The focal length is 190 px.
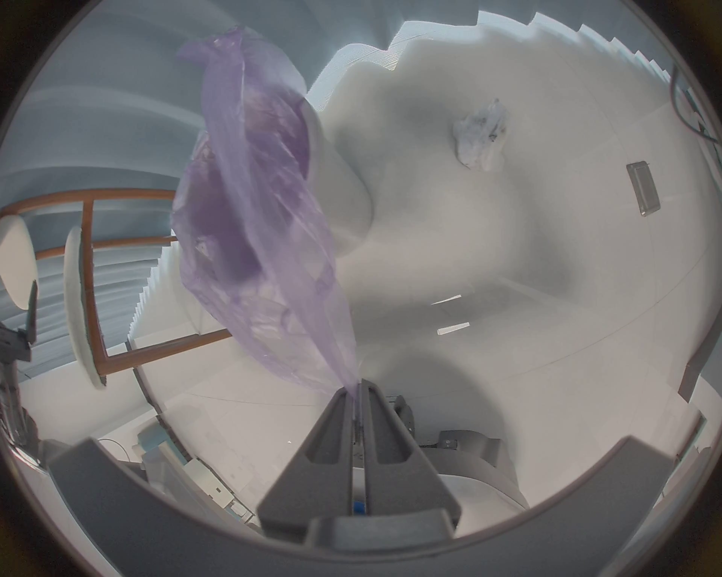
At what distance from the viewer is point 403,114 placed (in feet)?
0.985

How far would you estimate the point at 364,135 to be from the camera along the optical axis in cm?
33.5

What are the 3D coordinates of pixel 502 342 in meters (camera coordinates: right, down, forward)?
(0.261, 0.098, 0.303)

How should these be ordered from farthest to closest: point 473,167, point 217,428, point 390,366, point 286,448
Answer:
point 217,428
point 286,448
point 390,366
point 473,167

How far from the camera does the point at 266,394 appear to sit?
0.513 m

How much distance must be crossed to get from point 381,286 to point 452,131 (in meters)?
0.328

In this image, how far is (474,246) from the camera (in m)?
0.302

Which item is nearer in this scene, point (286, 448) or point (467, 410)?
point (467, 410)

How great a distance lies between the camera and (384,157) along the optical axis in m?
0.331

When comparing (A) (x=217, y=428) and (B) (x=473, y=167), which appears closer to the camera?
(B) (x=473, y=167)

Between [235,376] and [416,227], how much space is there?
27.42 inches

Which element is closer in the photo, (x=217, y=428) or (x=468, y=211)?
(x=468, y=211)

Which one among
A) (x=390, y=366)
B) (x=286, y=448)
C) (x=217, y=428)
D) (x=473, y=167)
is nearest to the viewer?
(x=473, y=167)

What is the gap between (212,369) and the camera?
0.605 m

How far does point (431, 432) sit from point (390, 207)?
490 mm

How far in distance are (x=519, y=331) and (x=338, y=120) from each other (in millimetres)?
568

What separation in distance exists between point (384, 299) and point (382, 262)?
0.071 meters

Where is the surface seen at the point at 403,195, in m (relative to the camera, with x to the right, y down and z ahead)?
(0.079, -0.172, 0.332)

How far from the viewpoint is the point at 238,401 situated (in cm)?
57.9

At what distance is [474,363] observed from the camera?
0.325 meters

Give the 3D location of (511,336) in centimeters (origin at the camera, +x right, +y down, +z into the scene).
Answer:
(27.7, 8.6, 29.6)

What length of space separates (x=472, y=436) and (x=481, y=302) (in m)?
0.297

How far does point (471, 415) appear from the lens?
1.100 ft
